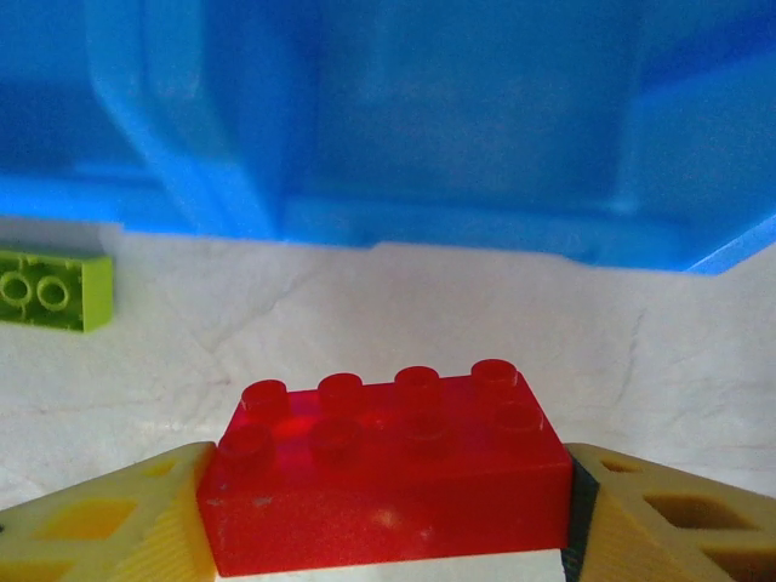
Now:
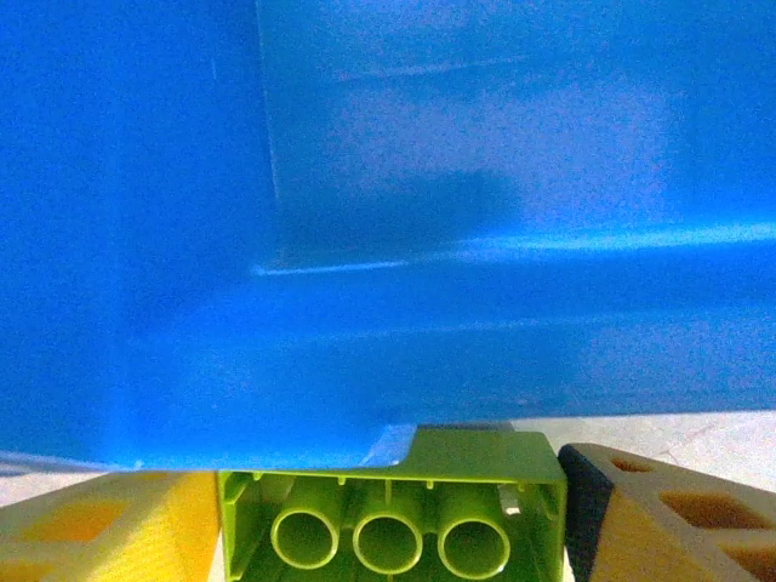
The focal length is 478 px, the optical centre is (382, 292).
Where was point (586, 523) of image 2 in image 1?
on the gripper
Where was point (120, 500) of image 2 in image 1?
on the gripper
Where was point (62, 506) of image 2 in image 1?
on the gripper
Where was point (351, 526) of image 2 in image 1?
out of view
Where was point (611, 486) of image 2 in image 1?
on the gripper
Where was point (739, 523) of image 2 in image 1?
on the gripper
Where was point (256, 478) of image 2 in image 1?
out of view
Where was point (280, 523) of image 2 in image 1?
out of view
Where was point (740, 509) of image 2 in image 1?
on the gripper
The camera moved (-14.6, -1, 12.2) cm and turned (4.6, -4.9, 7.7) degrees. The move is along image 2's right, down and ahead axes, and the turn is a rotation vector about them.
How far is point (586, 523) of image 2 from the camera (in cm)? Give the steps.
Match in image 1: it moves with the camera, so can't triangulate
Estimated depth: about 8.2 cm
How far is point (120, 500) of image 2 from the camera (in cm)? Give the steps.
Match in image 1: it moves with the camera, so can't triangulate
Estimated depth: about 7.0 cm
